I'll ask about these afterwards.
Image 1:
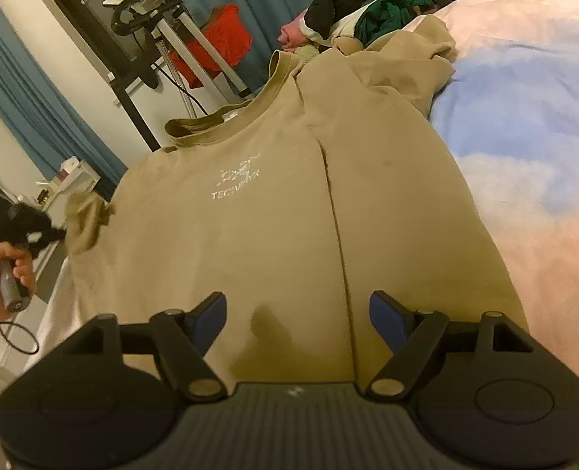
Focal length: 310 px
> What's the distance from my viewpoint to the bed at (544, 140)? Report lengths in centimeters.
15.1 centimetres
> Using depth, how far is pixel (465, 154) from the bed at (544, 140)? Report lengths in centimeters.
6.2 centimetres
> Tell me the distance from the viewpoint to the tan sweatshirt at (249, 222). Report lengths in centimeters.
25.3 centimetres
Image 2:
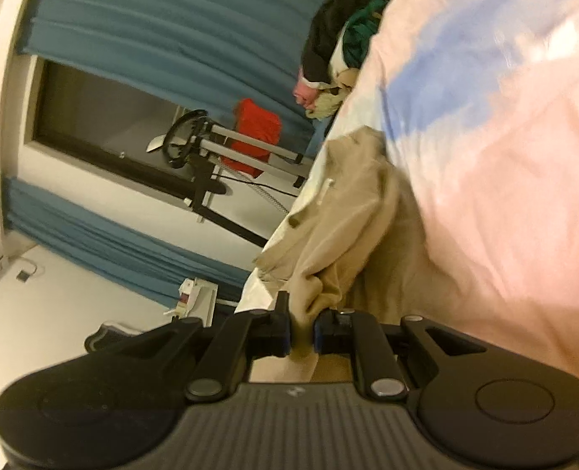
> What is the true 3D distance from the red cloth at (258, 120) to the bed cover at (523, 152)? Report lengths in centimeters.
115.4 centimetres
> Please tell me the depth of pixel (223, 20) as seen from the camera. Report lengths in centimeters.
126.1 centimetres
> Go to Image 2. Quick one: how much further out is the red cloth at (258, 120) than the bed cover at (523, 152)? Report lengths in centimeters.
103.7 centimetres
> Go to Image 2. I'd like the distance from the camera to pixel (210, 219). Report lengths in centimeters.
126.8 centimetres
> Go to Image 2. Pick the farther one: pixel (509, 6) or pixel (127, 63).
Pixel (127, 63)
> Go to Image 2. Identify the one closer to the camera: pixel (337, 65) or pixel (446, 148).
Pixel (446, 148)
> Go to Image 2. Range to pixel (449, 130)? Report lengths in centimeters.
26.9 centimetres
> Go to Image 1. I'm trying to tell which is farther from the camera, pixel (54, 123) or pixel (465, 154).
Pixel (54, 123)
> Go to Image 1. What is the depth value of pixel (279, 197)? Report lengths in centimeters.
25.5 centimetres
